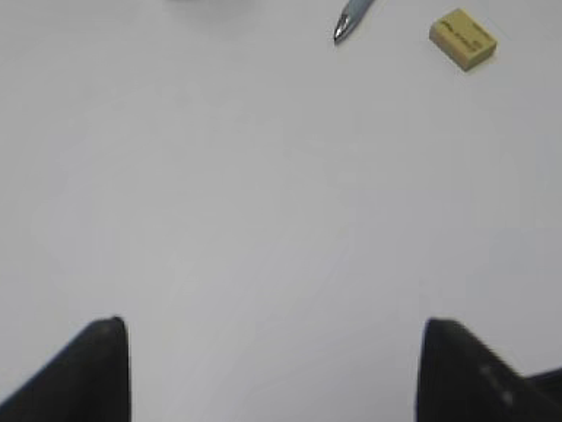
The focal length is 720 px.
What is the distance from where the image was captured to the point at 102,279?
0.35 m

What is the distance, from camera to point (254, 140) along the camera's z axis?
0.39 m

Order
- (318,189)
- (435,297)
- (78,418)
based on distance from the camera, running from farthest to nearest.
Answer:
(318,189) → (435,297) → (78,418)

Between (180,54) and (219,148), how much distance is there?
0.226 ft

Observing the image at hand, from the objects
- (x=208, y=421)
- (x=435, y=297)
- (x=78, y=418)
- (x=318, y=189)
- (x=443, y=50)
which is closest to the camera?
(x=78, y=418)

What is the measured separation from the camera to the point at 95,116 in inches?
15.57

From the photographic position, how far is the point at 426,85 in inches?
15.76

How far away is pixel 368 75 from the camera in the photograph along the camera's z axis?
40.4 centimetres

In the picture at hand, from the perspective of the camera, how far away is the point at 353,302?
34.6 centimetres

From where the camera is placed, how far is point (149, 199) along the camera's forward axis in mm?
372

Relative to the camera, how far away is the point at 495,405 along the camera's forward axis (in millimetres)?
91

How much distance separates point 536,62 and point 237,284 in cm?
21.0

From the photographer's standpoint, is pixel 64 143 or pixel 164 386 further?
pixel 64 143

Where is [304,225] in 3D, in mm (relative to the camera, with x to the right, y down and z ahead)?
(12, 7, 364)

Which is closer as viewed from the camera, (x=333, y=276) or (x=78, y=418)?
(x=78, y=418)

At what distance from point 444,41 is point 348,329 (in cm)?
17.5

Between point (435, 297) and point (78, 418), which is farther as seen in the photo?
point (435, 297)

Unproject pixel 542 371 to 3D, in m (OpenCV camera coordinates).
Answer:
(0.117, 0.071, 0.331)

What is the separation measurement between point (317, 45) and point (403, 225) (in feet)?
0.40

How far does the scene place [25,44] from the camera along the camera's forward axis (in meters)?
0.42

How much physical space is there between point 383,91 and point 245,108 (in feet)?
0.25

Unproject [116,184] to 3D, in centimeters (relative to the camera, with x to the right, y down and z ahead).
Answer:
(-8.7, -1.4, 37.6)

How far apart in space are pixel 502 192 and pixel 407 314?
0.08 meters
